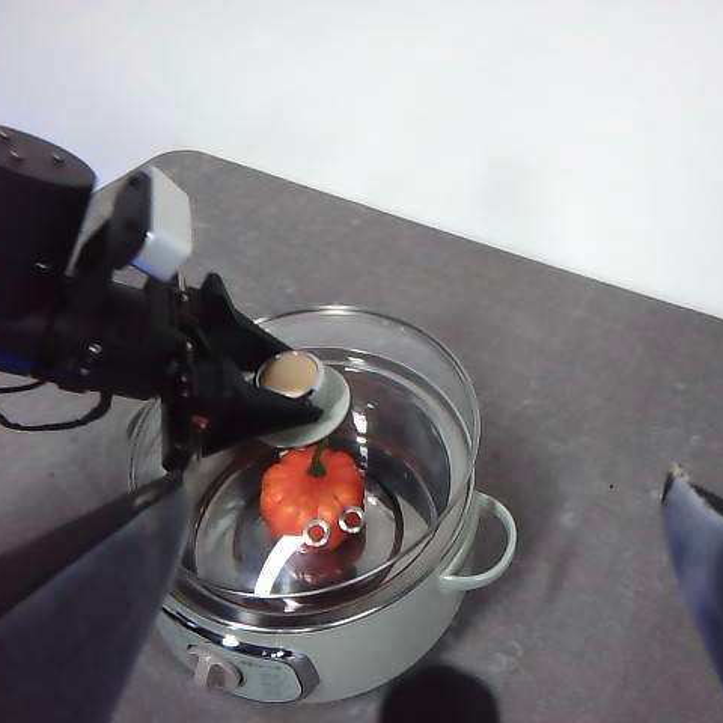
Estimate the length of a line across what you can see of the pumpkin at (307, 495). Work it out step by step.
Physical size ≈ 7.5 cm
Edges: (261, 495), (363, 495)
Apparent size = 363 - 261 = 102 px
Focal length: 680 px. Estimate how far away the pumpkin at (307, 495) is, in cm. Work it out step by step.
Depth = focal length · physical size / apparent size = 680 · 7.5 / 102 = 50.0 cm
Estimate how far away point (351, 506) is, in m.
0.50
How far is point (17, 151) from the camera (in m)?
0.30
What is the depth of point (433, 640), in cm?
49.0
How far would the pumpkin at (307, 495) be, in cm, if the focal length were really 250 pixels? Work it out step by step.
Depth = focal length · physical size / apparent size = 250 · 7.5 / 102 = 18.4 cm
